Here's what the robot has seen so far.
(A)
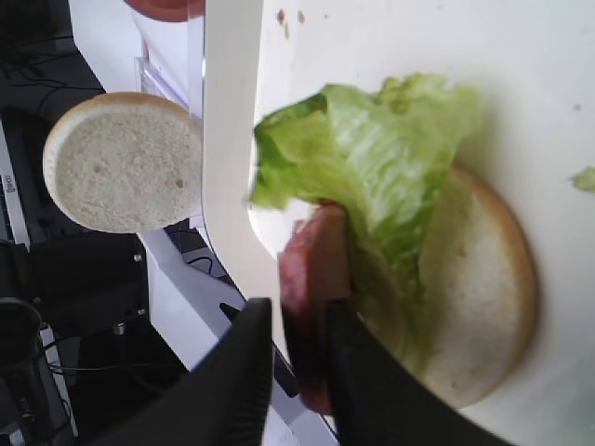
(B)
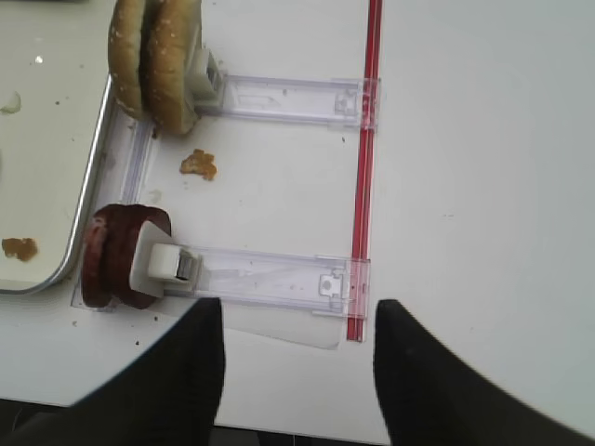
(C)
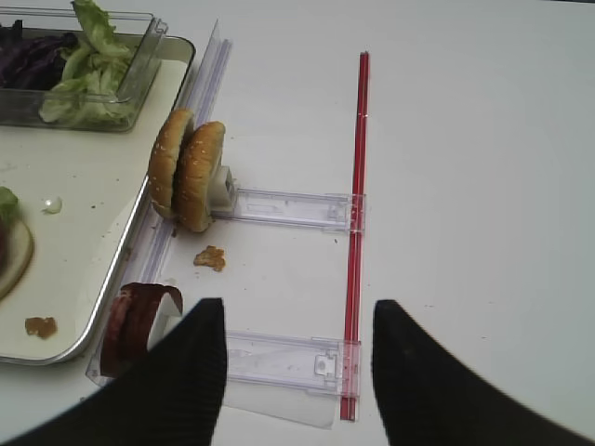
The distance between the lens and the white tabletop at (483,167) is forty-three centimetres.
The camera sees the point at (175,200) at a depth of thirty-five centimetres.
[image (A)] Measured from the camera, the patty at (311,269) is eleven centimetres away.
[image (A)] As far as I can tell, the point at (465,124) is eleven centimetres from the camera.
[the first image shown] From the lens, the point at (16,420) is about forty-six centimetres away.
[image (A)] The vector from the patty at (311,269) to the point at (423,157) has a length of four centimetres.
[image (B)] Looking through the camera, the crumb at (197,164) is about thirty-three centimetres away.
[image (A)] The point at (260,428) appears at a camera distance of ten centimetres.
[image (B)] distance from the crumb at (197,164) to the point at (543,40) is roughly twenty-seven centimetres
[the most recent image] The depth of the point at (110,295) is thirty-five centimetres.
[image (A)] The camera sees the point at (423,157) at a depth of ten centimetres.
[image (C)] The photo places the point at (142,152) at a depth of forty-four centimetres.
